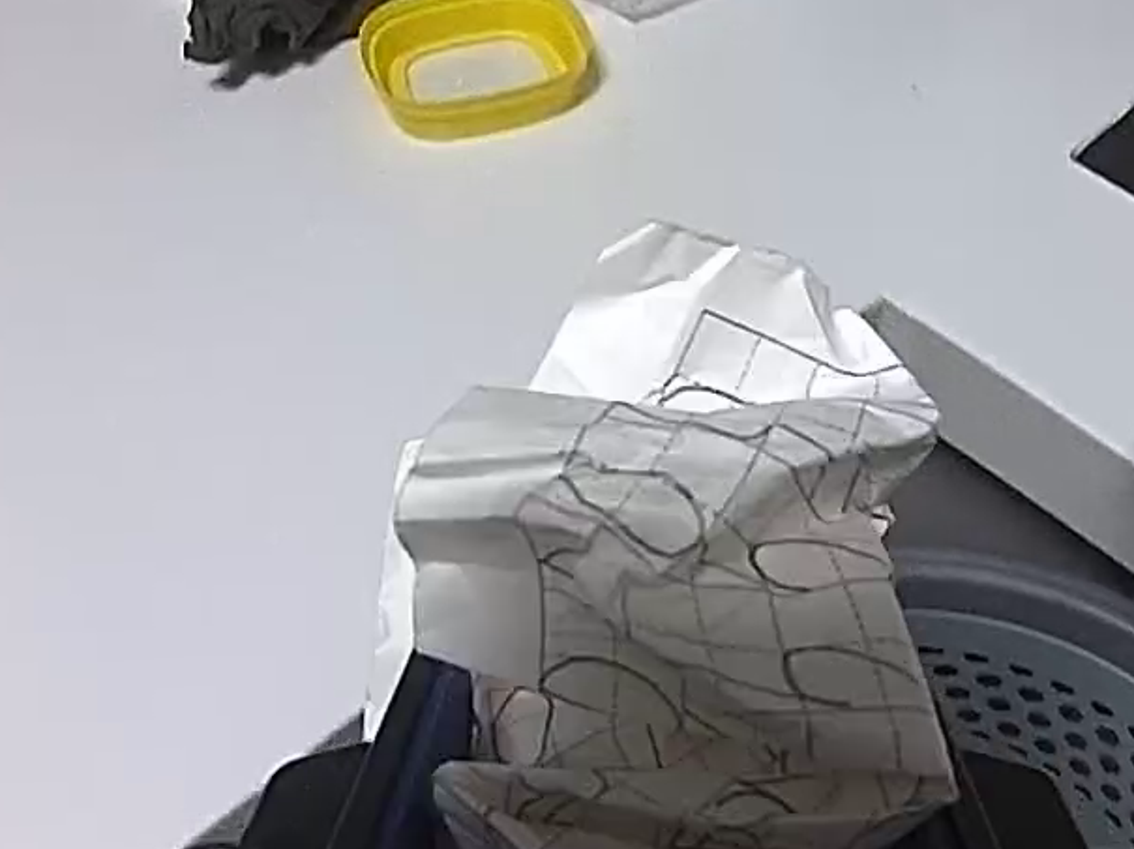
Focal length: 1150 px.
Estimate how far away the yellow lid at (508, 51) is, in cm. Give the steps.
Actual span ≈ 7.4 cm
Edge pixels: (369, 86), (593, 31)
Span in the image = √((593 − 369)² + (86 − 31)²) = 231 px
Distance from the camera = focal length × actual span ÷ span in the image = 1150 × 7.4 ÷ 231 = 36.8 cm
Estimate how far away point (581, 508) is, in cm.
9.7
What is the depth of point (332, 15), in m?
0.38
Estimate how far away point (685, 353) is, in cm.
10.8
